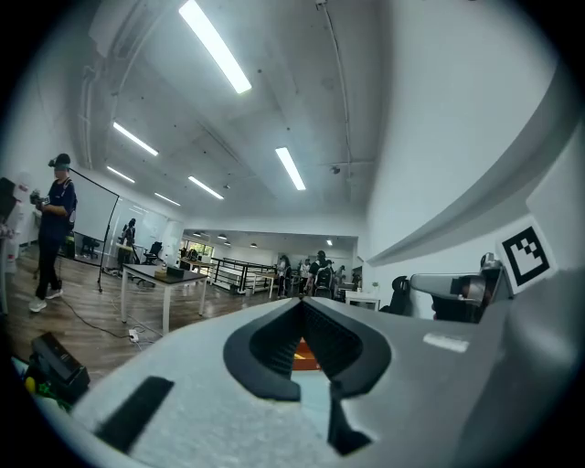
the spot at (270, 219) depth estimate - 14.1 ft
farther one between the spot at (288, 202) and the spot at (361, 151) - the spot at (288, 202)
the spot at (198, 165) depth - 10.8 ft
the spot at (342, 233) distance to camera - 11.5 ft
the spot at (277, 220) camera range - 13.8 ft
